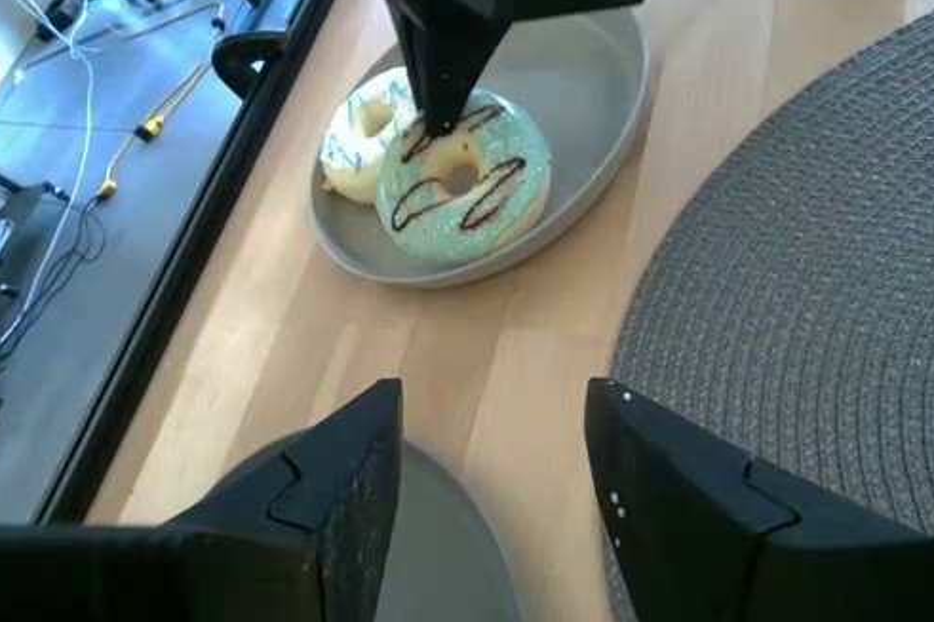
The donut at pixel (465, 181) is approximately 0.081 metres in width.
